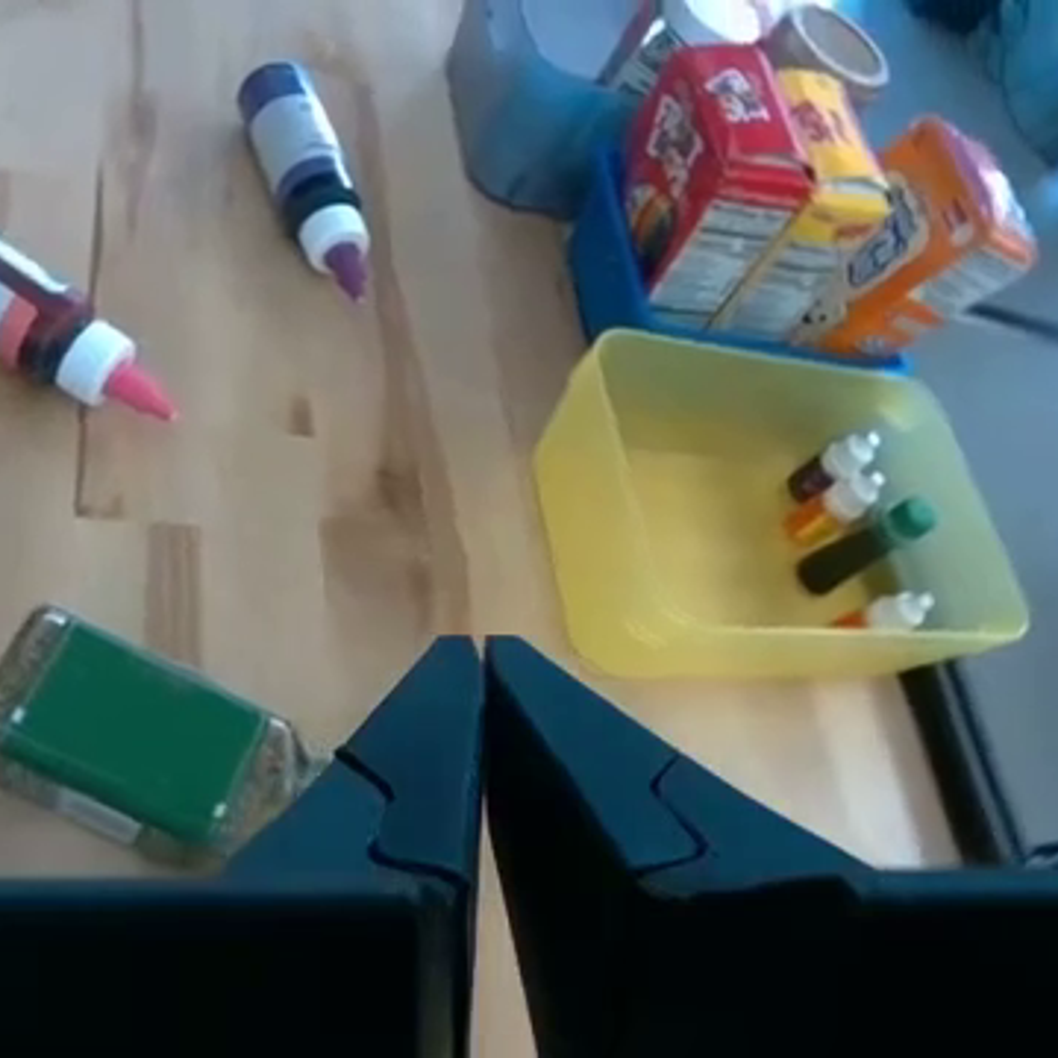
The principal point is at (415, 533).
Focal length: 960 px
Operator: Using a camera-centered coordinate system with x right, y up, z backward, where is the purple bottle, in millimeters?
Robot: -51, 174, -409
